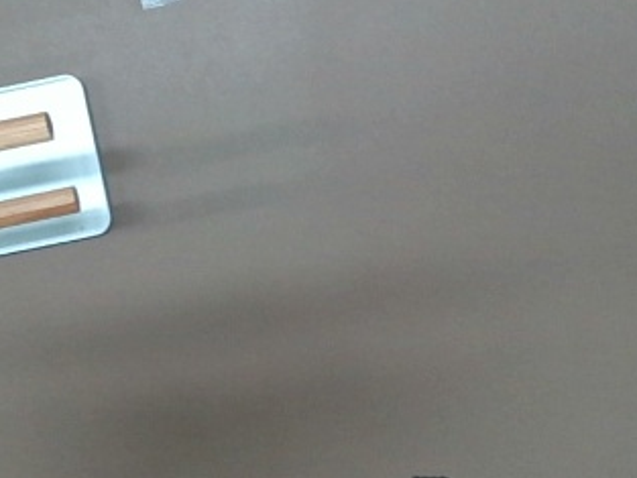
depth to the point at <123, 436>: 21 in
the point at <452, 373> distance from lens: 22 in
depth to the point at <349, 190>: 21 in
